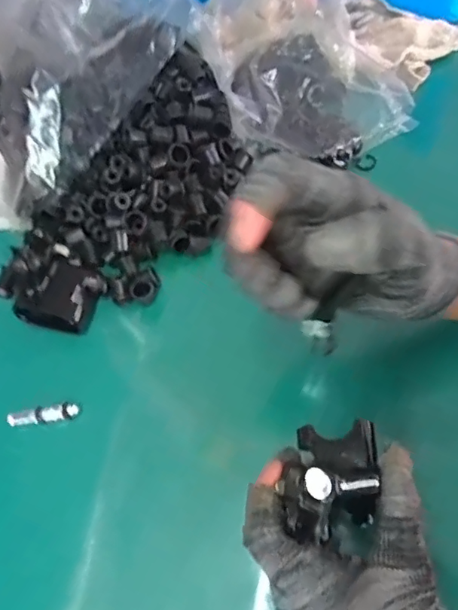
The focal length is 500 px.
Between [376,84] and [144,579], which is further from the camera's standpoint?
[144,579]

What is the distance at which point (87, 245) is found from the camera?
0.45 m

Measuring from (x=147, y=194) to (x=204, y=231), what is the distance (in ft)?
0.19

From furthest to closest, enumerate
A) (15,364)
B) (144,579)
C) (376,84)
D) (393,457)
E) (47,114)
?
(144,579) > (15,364) > (376,84) > (47,114) > (393,457)

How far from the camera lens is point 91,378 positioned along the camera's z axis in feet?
2.38

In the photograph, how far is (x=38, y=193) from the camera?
43.8 centimetres

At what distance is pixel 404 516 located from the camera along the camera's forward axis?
223 millimetres

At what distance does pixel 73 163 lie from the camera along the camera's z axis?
45.4 centimetres

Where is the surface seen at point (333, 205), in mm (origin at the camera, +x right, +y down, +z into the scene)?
(52, -46, 247)

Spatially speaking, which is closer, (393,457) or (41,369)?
(393,457)

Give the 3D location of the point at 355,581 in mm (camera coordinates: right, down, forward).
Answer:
(60, 131, 216)

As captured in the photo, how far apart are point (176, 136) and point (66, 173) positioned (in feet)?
0.32

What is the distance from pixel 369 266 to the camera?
8.83 inches

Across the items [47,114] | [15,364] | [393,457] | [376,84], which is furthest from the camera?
[15,364]

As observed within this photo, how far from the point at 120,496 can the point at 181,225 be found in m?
0.52

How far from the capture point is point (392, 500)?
226 millimetres

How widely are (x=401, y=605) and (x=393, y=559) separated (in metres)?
0.02

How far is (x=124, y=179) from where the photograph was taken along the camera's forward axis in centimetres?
44.4

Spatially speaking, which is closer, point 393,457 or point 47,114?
point 393,457

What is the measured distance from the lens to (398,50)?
0.52m

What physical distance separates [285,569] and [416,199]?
1.809ft

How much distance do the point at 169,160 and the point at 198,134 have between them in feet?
0.12

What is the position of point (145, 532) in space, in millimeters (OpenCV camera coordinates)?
(-133, 371, 778)
